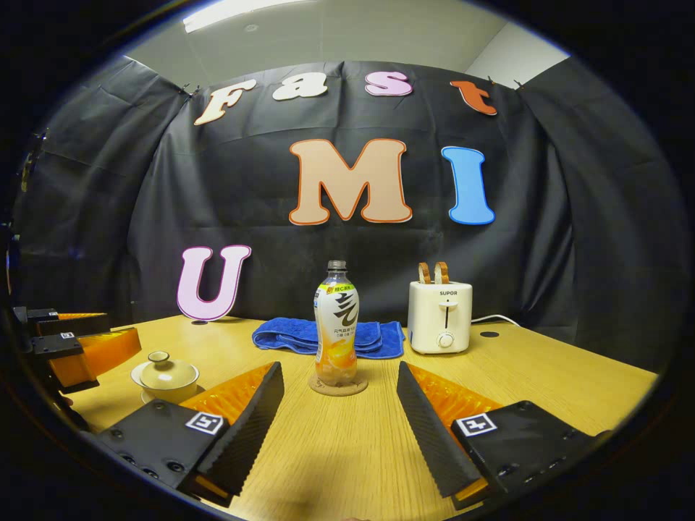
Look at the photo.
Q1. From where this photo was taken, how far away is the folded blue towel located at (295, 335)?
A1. 50.1 cm

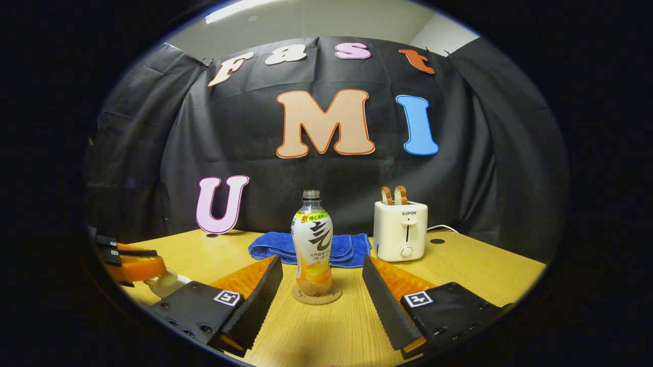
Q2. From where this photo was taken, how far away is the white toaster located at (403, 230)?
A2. 35.0 cm

